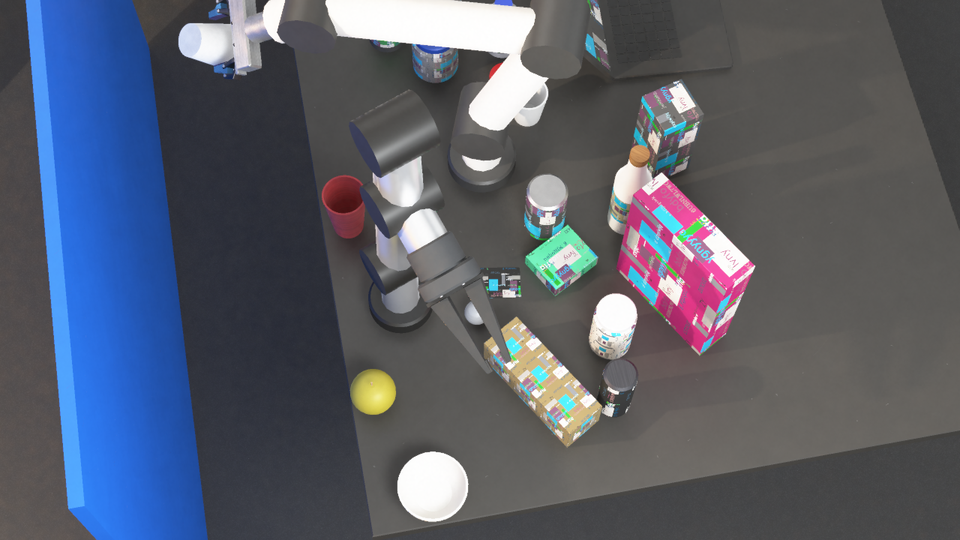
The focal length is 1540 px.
Which object lies further away from the lens, the bowl at column 433, row 486 or point column 96, row 499? Tell me briefly.
Probably the bowl at column 433, row 486.
Tell me the distance from the camera to the box at column 544, row 383. A rough figure will do. Tell me briefly.
Close to 237 cm.
Can you tell how far the card at column 502, row 282 is from the camera? A rough figure will do. Tell me briefly.
The depth is 251 cm.
Pick the farther one: point column 506, row 85 or point column 374, row 46. Tell me briefly.
Point column 374, row 46 is the farther one.
